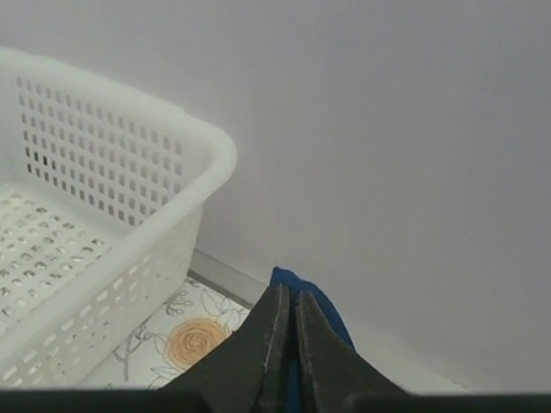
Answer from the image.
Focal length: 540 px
remaining end effector advance to the basket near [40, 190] (cm):
21.7
TCP lateral offset to the basket (cm):
left by 20.3
